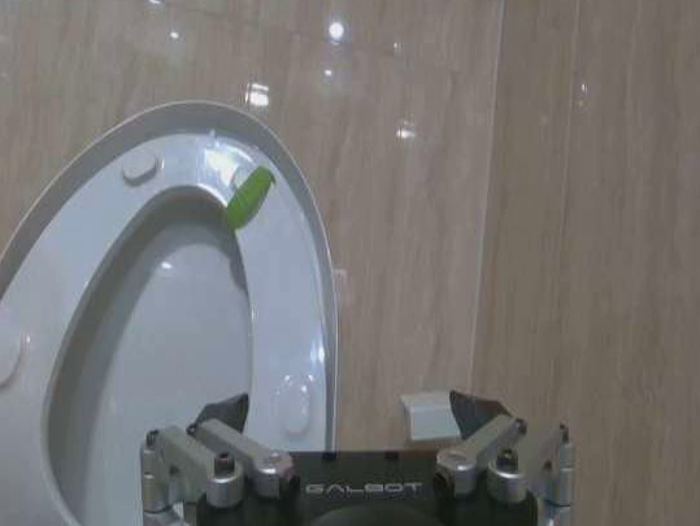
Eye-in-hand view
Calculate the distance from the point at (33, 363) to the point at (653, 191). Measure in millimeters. 674
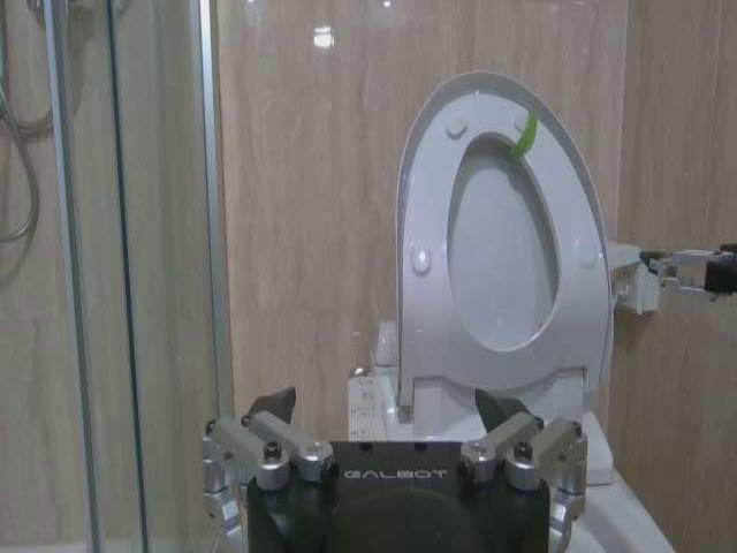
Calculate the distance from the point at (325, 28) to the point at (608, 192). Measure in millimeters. 814
